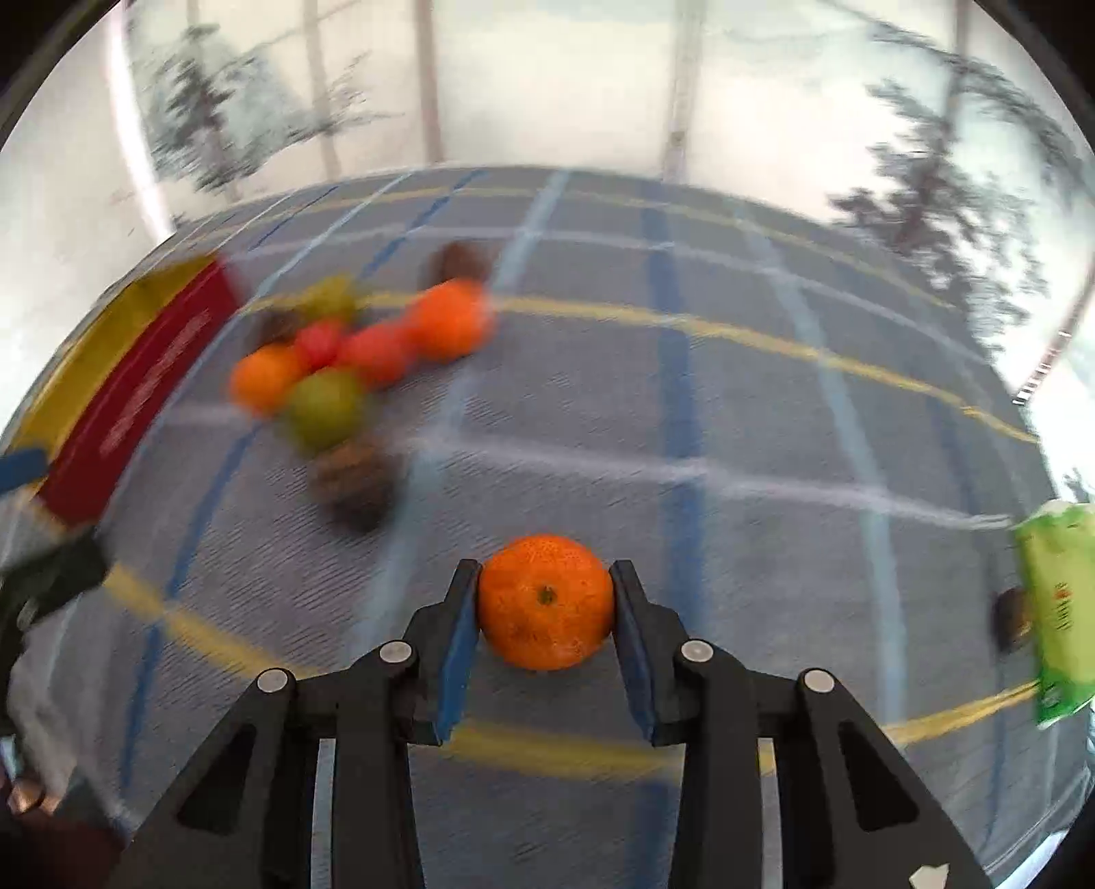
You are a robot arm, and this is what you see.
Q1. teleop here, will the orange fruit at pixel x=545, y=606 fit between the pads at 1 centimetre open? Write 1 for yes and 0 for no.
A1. 0

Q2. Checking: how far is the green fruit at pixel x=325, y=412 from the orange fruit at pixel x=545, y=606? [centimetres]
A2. 11.5 centimetres

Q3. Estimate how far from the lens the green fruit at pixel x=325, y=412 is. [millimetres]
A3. 149 millimetres

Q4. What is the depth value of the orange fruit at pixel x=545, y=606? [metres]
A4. 0.095 metres

